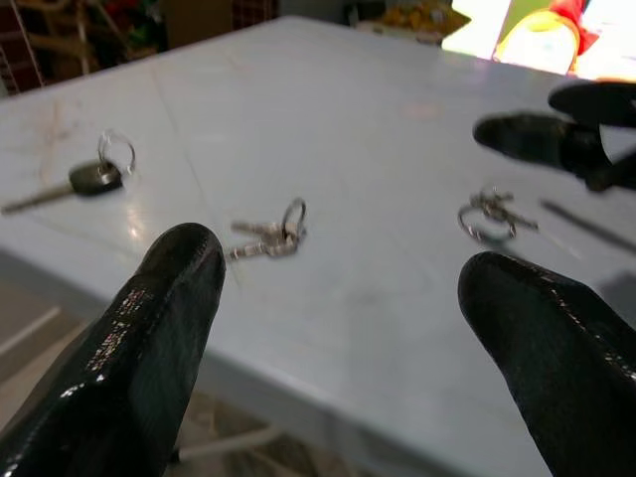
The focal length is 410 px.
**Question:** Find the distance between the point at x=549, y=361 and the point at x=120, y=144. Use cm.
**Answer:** 37.4cm.

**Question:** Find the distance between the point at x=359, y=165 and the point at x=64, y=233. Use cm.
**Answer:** 23.2cm.

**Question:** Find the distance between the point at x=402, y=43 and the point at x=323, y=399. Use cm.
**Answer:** 86.1cm.

